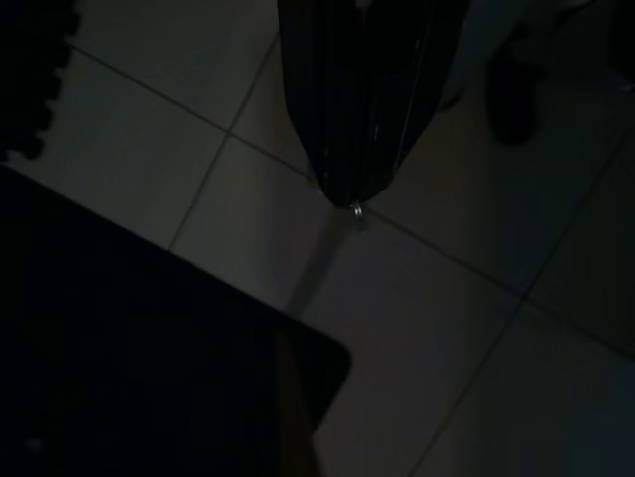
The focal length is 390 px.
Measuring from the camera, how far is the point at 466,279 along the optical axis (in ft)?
2.398

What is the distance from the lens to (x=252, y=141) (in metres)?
0.729

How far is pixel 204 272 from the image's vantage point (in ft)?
2.456

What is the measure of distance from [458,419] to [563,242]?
0.390 metres

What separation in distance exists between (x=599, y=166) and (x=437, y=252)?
1.084ft

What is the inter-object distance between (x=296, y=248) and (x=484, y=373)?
431mm

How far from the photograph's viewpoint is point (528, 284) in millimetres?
733

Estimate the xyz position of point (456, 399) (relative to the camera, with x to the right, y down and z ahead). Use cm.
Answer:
(26.7, 29.9, 75.8)

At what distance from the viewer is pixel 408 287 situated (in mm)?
732

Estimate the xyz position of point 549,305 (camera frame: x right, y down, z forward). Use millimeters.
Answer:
(433, 113, 736)

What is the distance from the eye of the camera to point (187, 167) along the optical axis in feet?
2.407

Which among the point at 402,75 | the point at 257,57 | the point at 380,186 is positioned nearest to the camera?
the point at 402,75

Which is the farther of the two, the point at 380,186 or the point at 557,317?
the point at 557,317

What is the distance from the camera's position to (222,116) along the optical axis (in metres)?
0.726

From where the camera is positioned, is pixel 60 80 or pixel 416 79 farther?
pixel 60 80

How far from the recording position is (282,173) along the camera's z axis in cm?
72.5
